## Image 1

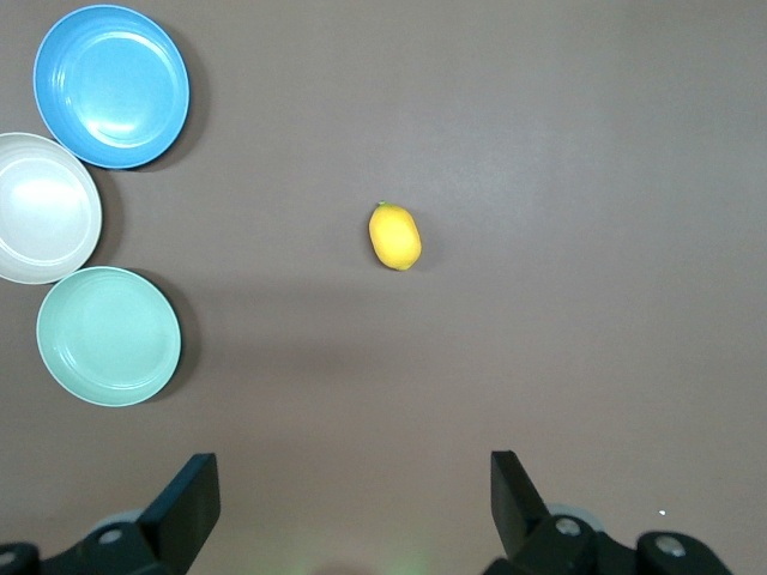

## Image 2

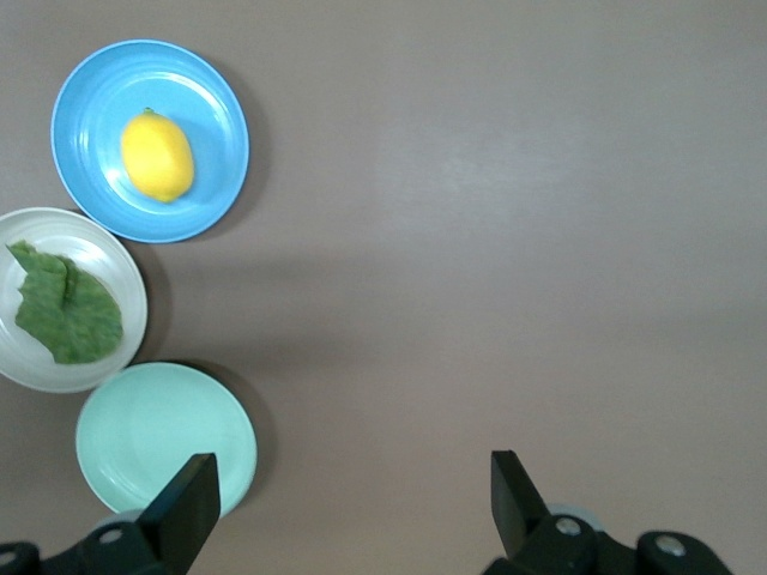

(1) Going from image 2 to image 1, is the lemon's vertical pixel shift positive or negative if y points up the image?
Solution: Negative.
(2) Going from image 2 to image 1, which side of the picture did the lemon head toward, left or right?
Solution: Right.
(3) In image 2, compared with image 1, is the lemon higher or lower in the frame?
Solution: Higher.
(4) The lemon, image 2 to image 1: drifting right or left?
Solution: Right.
